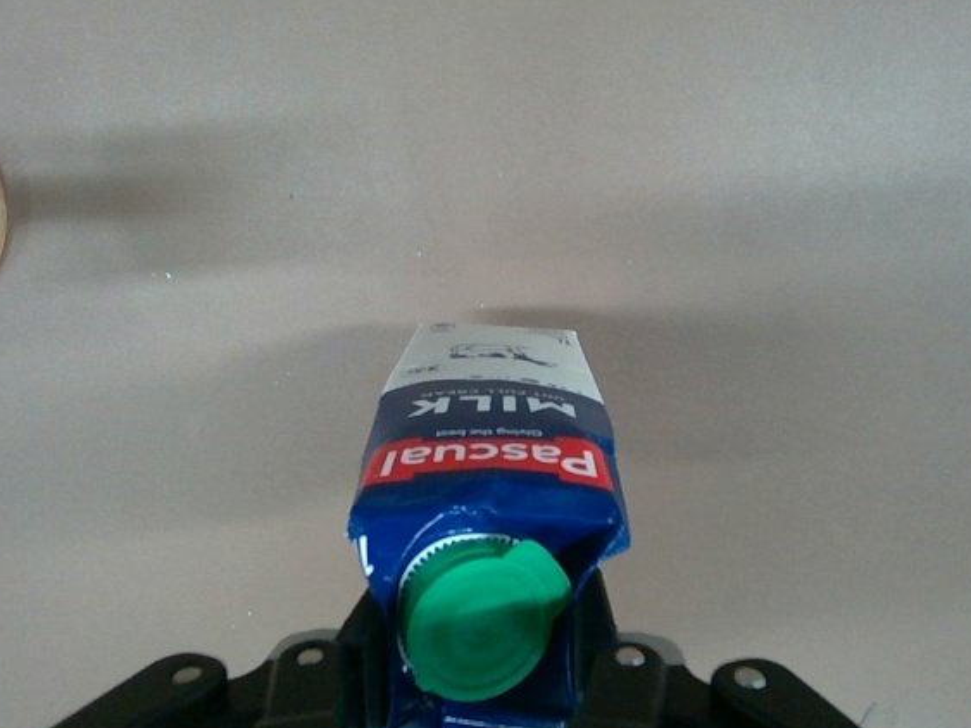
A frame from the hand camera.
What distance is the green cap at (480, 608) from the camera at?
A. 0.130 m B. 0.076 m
A
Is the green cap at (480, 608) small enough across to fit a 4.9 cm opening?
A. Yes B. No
A
